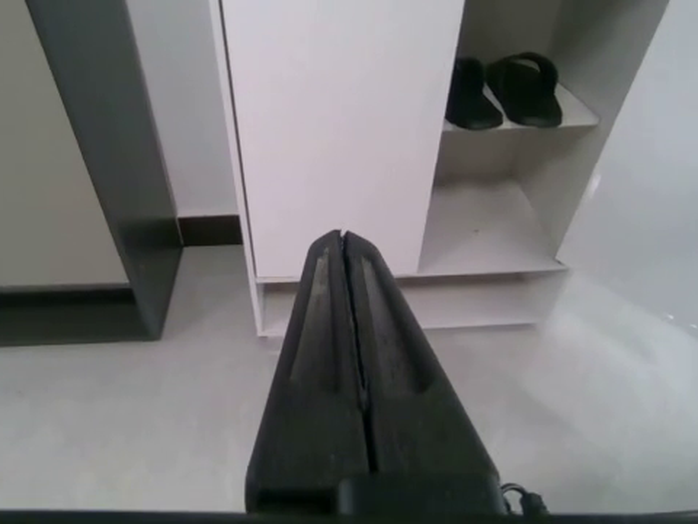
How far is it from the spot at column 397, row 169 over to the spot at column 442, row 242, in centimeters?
21.8cm

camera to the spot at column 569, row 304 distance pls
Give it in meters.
0.885m

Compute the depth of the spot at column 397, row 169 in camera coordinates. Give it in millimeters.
608mm

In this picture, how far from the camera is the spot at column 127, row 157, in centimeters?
67.9cm

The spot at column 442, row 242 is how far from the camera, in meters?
0.788m

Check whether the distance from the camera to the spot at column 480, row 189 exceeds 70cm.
Yes

